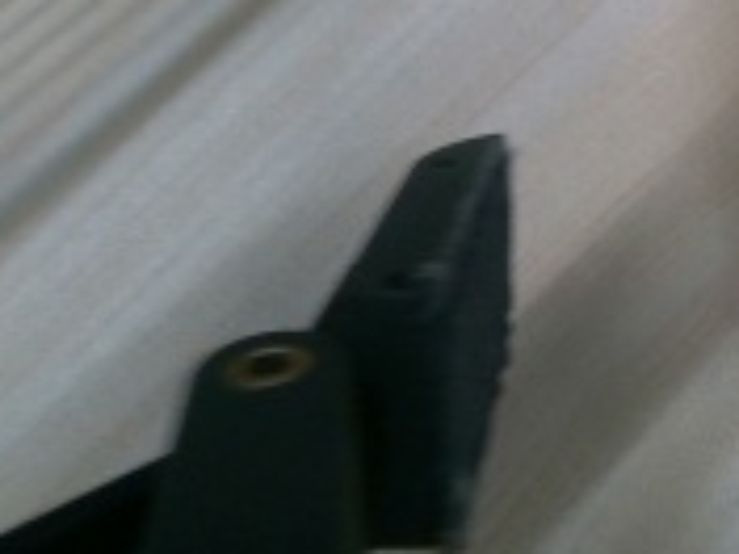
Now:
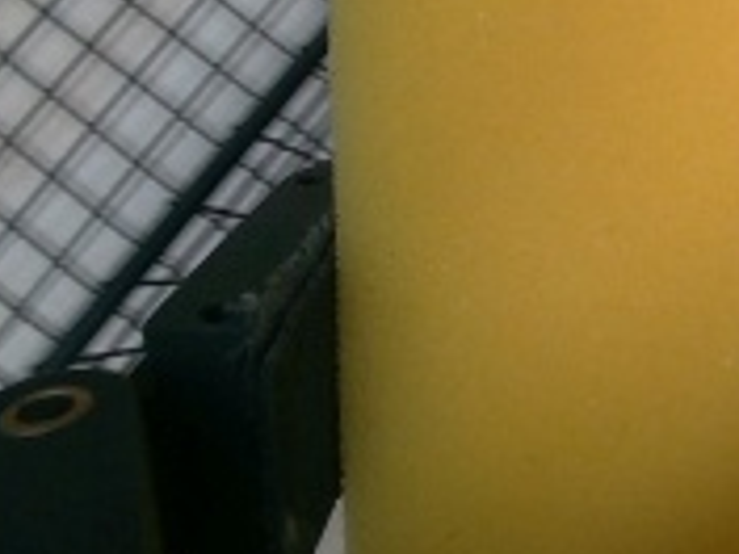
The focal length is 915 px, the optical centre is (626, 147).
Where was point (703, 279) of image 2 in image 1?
out of view
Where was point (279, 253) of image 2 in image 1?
on the gripper
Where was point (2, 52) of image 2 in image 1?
out of view
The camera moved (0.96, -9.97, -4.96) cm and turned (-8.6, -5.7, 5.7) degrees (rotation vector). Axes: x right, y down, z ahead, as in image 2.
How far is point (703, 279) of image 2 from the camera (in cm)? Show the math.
Match in image 1: out of view, so can't triangulate
Depth ≈ 7.6 cm
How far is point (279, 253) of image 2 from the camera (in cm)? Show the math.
Match in image 1: it moves with the camera, so can't triangulate
Depth ≈ 7.4 cm
